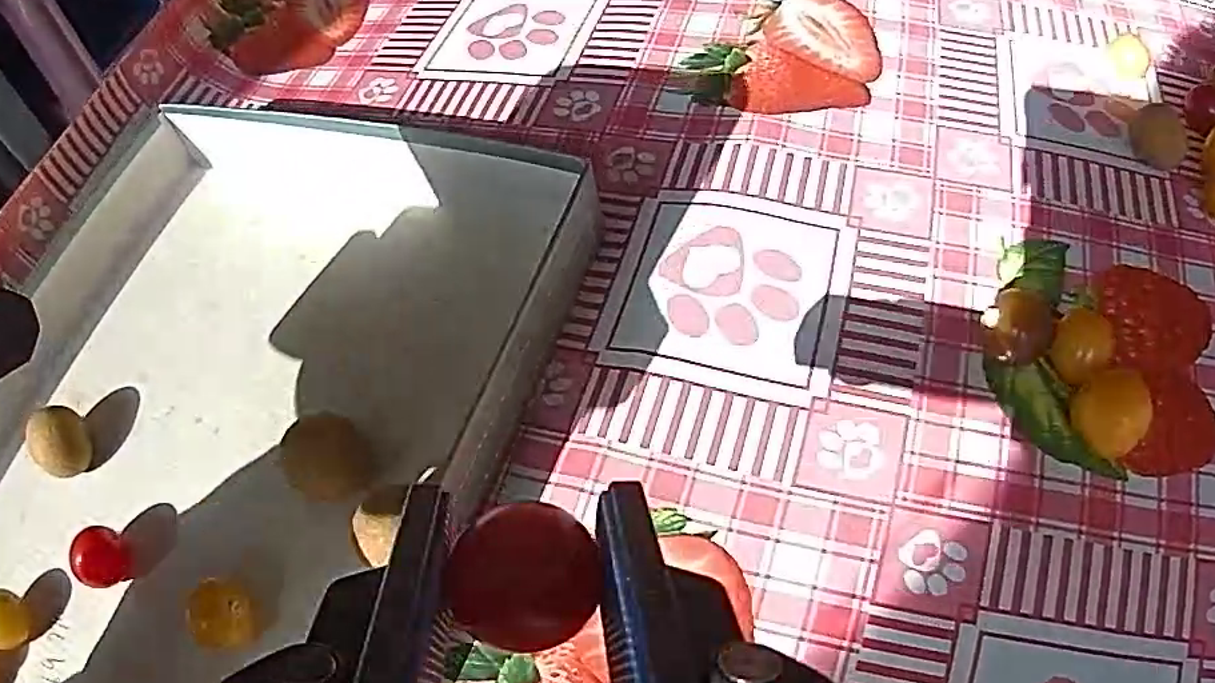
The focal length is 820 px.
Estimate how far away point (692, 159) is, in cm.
28.8
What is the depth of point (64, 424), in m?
0.257
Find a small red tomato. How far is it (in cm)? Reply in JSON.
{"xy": [99, 558], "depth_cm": 22.7}
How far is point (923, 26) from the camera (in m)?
0.300
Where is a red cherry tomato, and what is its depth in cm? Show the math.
Location: (522, 575)
Endpoints: (472, 525), (576, 630)
Size in the image = sqrt((576 - 472)^2 + (630 - 525)^2) = 148 px
True size: about 2.1 cm
Distance from the camera = focal length * true size / size in the image = 820 * 2.1 / 148 = 11.6 cm
